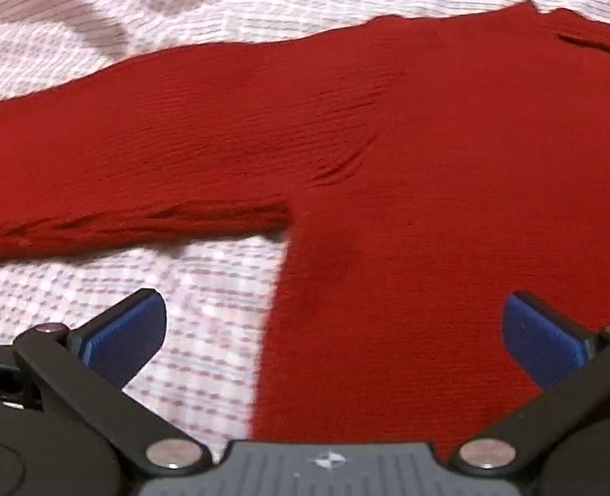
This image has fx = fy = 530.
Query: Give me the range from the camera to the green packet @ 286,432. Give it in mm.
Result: green packet not visible
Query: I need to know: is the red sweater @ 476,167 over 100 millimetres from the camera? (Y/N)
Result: Y
